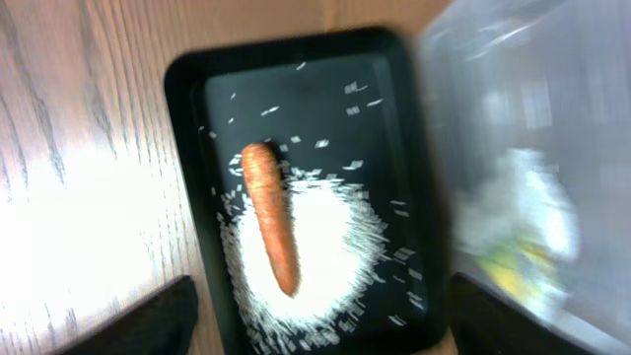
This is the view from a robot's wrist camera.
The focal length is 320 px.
**Question:** In terms of width, is the carrot larger than 0.043m? Answer yes or no.
**Answer:** no

**Question:** If the robot picked up the black tray at (261, 72), which way would it have to carry it in the image to reach the carrot, down or up?
**Answer:** down

